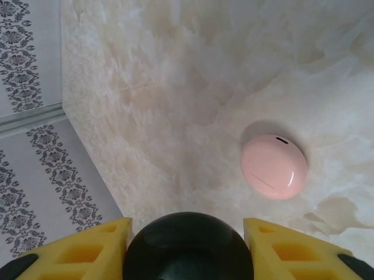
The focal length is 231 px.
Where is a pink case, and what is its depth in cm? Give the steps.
Position in the image: (274, 166)
Edge pixels: (249, 141), (299, 191)
Span in pixels = √((299 - 249)² + (191 - 141)²) = 71 px
Actual span ≈ 4.8 cm
Depth = focal length × actual span / span in pixels = 231 × 4.8 / 71 = 15.6 cm
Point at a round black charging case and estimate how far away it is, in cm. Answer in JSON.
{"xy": [187, 251], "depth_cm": 7.2}
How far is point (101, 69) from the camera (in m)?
0.347
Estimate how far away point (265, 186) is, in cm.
16.8
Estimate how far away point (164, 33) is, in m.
0.216
